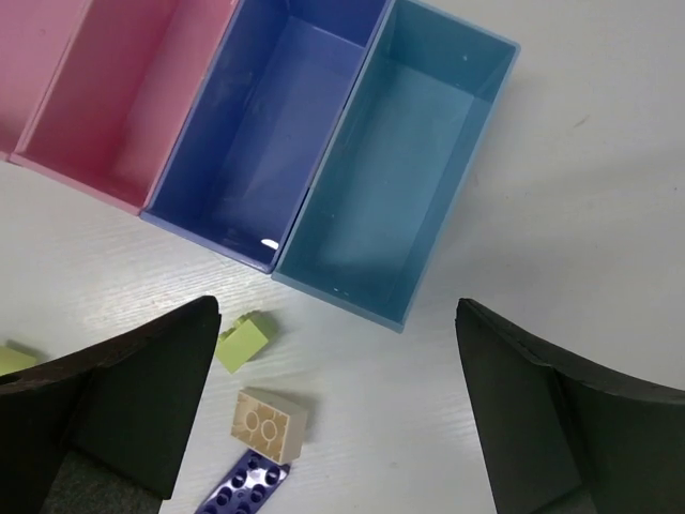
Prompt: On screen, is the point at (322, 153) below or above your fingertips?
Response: above

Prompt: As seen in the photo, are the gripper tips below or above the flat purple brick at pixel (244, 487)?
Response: above

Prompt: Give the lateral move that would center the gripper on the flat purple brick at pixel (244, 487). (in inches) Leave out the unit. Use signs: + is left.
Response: +2.6

